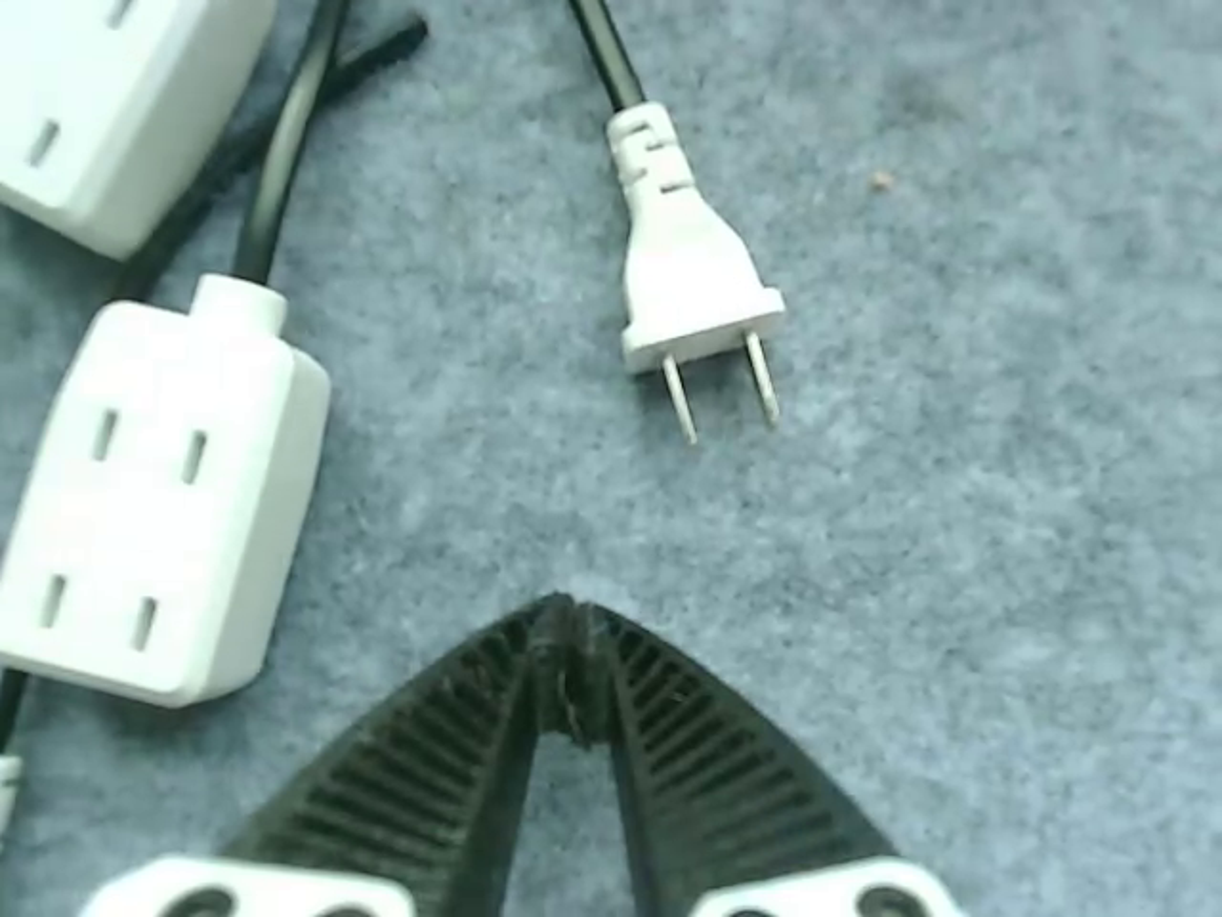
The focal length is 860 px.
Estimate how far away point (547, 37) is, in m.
0.140
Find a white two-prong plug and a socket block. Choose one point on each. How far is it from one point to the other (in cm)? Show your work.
White two-prong plug: pixel (692, 287), depth ≈ 12.3 cm
Socket block: pixel (163, 505), depth ≈ 11.0 cm
Offset in the image plane ≈ 7.5 cm
Depth offset = 12.3 − 11.0 = 1.3 cm
Total distance = √(offset in the image plane² + depth offset²) = √(7.5² + 1.3²) = 7.6 cm
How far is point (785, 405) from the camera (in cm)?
13.3
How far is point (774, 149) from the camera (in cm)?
13.8
